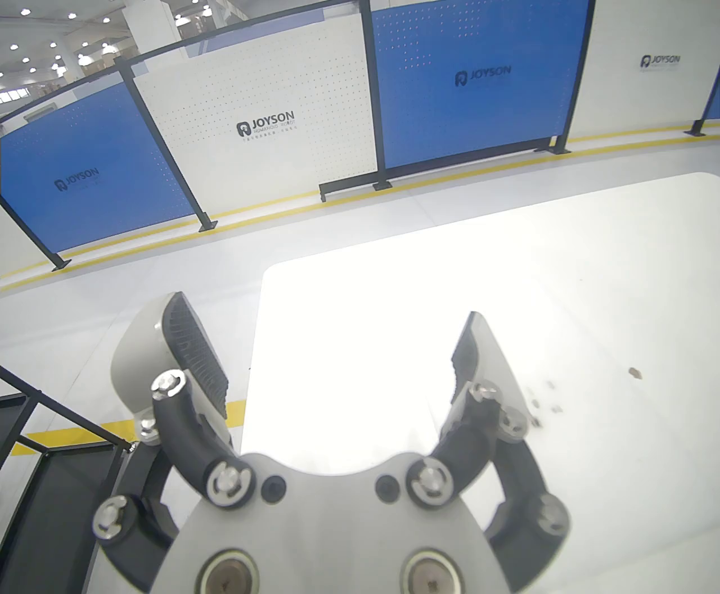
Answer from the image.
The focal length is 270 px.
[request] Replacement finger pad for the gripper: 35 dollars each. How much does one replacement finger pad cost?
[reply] 35 dollars
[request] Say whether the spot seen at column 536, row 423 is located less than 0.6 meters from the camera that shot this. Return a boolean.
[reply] True
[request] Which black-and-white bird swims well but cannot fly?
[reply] A penguin
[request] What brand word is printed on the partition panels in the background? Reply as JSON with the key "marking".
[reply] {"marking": "JOYSON"}
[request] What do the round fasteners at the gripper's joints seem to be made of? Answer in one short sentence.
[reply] They seem to be made of metal.
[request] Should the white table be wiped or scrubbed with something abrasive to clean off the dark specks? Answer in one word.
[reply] Wiped
